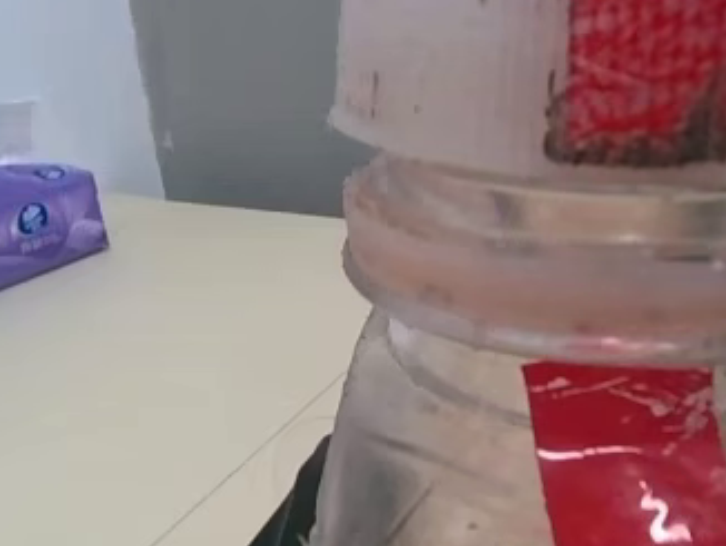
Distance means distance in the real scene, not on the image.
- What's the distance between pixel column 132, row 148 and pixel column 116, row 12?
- 12.7 centimeters
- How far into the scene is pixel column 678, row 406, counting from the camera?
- 6.0 centimeters
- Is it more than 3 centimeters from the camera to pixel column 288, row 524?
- yes
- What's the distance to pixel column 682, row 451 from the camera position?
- 5.9 centimeters
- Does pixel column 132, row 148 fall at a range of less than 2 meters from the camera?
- yes
